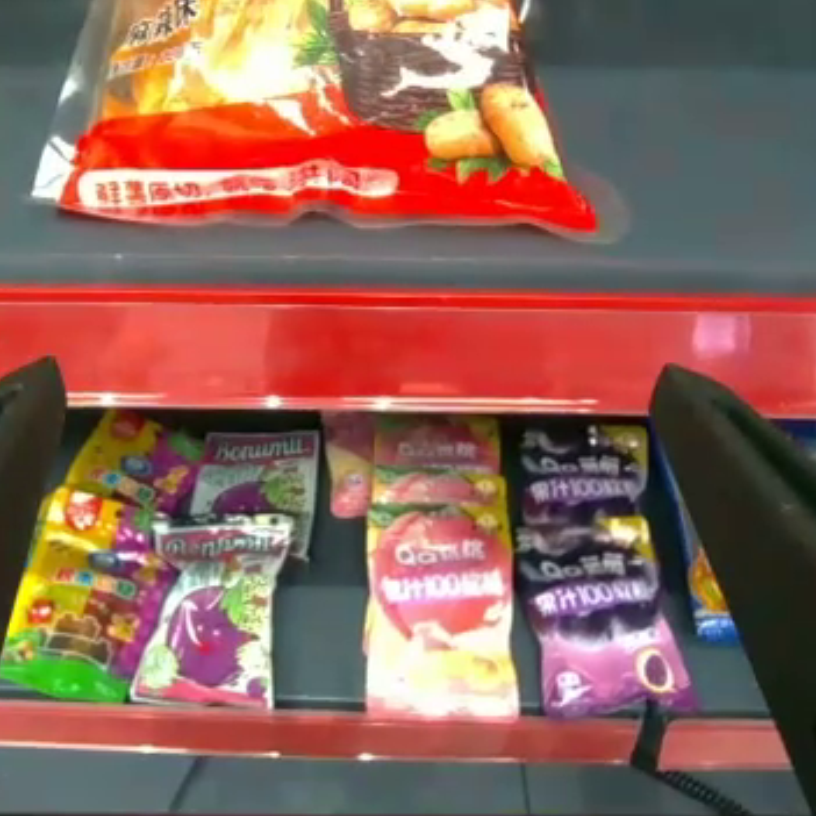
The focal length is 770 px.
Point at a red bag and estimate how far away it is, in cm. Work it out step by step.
Position in the image: (319, 108)
Opposite edges: (61, 100), (544, 111)
Span in the image = √((544 - 61)² + (111 - 100)²) = 483 px
Actual span ≈ 15.9 cm
Depth = focal length · actual span / span in the image = 770 · 15.9 / 483 = 25.3 cm
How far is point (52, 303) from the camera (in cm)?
23.7
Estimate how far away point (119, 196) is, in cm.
25.0
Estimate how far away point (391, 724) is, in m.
0.560
